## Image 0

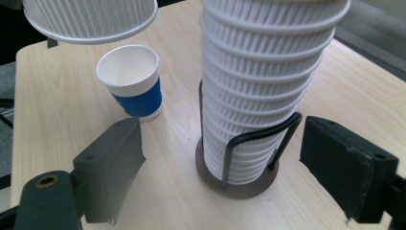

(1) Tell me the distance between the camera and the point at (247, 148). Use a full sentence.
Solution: The distance between the lens and the point at (247, 148) is 17.7 centimetres.
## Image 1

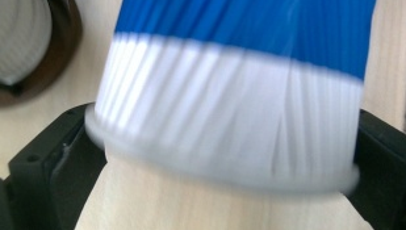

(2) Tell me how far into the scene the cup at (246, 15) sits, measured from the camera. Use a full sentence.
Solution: The camera is separated from the cup at (246, 15) by 5.9 centimetres.
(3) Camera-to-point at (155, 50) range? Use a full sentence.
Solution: Seen from the camera, the point at (155, 50) lies at a depth of 6.3 centimetres.
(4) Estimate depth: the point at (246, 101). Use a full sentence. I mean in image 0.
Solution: The depth at the point at (246, 101) is 13.3 centimetres.
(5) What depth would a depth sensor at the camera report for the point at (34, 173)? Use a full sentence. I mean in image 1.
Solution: Seen from the camera, the point at (34, 173) lies at a depth of 5.9 centimetres.
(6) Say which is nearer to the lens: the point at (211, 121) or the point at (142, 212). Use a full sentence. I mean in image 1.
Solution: The nearer to the camera, of the point at (211, 121) and the point at (142, 212), is the point at (211, 121).
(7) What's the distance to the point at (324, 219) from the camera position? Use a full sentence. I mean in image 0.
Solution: The point at (324, 219) is at a depth of 23.2 centimetres.
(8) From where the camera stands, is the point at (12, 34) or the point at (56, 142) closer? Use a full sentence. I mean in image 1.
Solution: Depth-wise, of the point at (12, 34) and the point at (56, 142), the nearer is the point at (56, 142).
